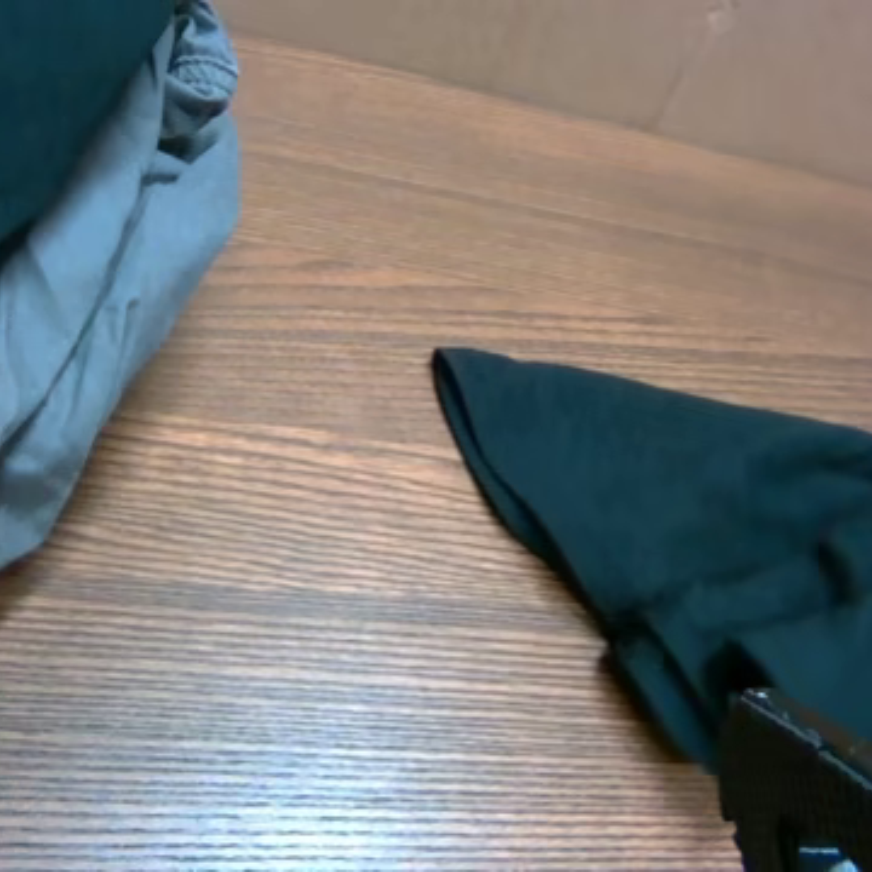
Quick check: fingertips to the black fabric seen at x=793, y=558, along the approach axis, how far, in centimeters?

18.9

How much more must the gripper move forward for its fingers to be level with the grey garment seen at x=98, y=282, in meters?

0.123

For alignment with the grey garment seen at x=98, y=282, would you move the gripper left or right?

left

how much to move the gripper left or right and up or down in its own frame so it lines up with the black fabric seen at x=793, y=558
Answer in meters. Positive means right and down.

(0.175, 0.108)

